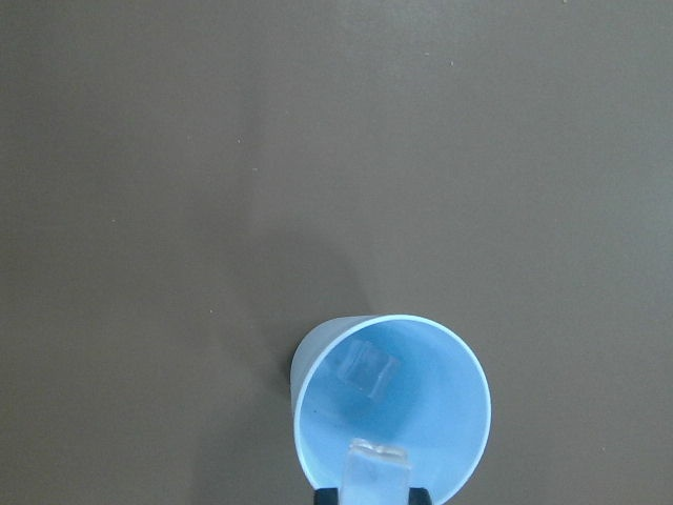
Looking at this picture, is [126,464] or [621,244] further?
[621,244]

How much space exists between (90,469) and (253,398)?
0.082 m

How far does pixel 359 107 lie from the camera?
0.267 metres

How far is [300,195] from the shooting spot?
25.9 centimetres

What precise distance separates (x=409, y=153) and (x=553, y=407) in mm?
174

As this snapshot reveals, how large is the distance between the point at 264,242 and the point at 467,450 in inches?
5.38

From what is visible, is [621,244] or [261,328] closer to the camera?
[261,328]

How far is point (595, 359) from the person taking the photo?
0.300m

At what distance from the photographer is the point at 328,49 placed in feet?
0.865

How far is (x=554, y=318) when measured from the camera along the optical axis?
294 mm

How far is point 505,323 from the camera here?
0.286m

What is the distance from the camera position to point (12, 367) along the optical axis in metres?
0.226

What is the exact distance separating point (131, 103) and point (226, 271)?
0.310 feet

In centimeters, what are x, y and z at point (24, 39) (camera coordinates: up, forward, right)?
(10.2, 22.9, -14.7)

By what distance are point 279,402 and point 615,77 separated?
0.284m

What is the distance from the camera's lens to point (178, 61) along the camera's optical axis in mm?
245

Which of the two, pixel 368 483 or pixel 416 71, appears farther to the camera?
pixel 416 71

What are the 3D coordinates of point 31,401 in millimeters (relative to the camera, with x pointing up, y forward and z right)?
(-68, 227, -143)

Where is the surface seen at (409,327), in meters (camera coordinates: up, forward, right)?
(-0.031, 0.209, 0.031)

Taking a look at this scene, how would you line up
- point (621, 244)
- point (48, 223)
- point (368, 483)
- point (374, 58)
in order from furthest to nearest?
point (621, 244) > point (374, 58) > point (48, 223) > point (368, 483)

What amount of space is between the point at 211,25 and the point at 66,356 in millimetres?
178

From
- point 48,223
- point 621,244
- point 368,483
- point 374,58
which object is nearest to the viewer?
point 368,483

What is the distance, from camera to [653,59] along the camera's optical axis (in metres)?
0.315
